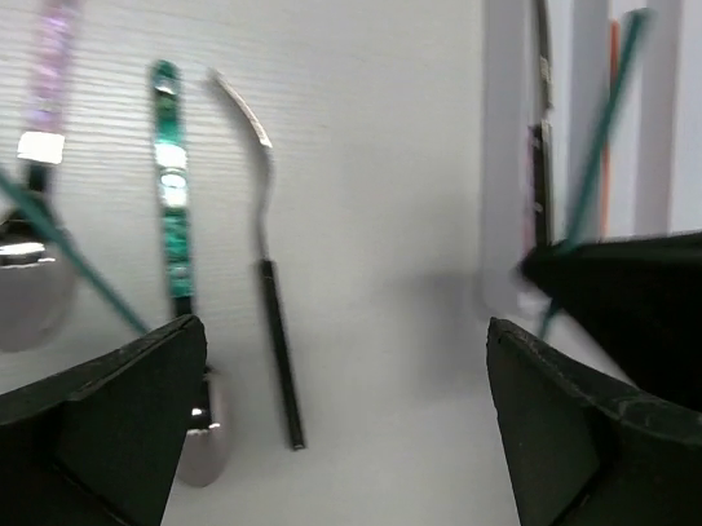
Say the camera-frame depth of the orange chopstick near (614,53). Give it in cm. 38.5 cm from the camera.
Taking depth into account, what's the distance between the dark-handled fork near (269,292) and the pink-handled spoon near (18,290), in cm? Roughly 11.5 cm.
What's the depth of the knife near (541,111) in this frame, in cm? Close to 35.9 cm.
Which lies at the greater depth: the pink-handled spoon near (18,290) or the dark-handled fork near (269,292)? That's the dark-handled fork.
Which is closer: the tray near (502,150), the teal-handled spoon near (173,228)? The teal-handled spoon is closer.
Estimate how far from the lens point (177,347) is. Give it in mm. Roughly 128 mm from the viewpoint.
